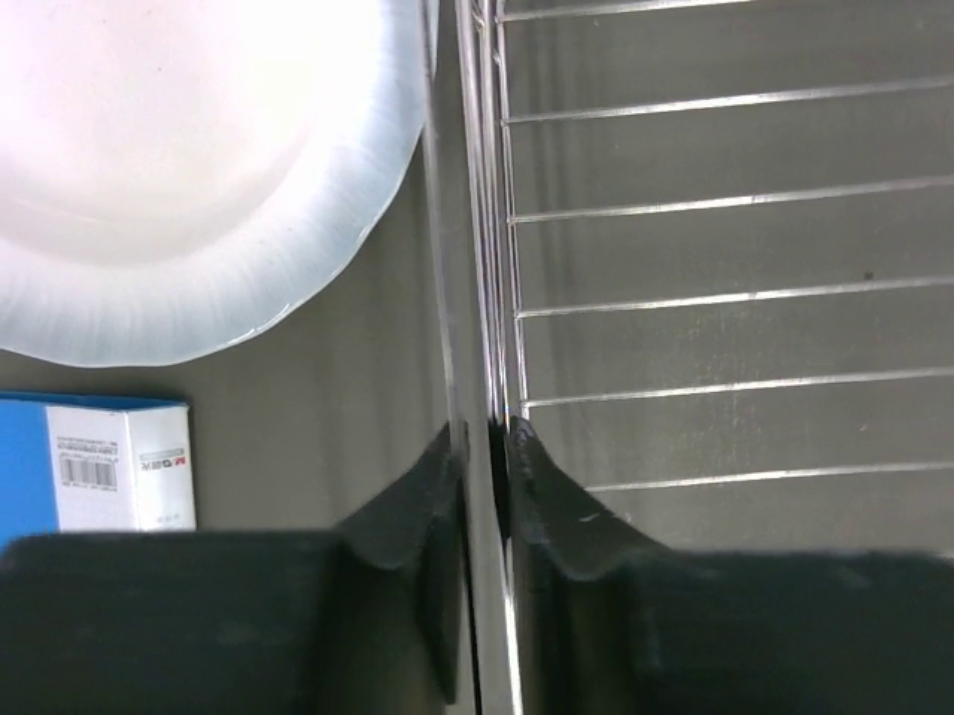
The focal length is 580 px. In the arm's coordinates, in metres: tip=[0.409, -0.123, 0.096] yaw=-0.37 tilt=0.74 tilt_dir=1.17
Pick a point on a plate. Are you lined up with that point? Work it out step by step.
Plate: at (206, 152)
Going straight down, the gripper lands at: (486, 384)
Error right in the picture ~ -0.092 m
Error up in the picture ~ 0.082 m
Picture right, in the arm's axes = (cos(yaw), sin(yaw)) = (cos(-0.37), sin(-0.37)) = (0.932, -0.362)
Picture up, in the arm's axes = (-sin(yaw), cos(yaw)) = (0.362, 0.932)
Move = error right * picture right + error up * picture up = -0.092 * (0.932, -0.362) + 0.082 * (0.362, 0.932) = (-0.056, 0.110) m
Target = tip + move = (0.409, -0.123) + (-0.056, 0.110) = (0.353, -0.013) m
Distance to move = sqrt((-0.056)**2 + 0.110**2) = 0.123 m
Lined up (within 0.02 m)? 0.123 >= 0.02, so no
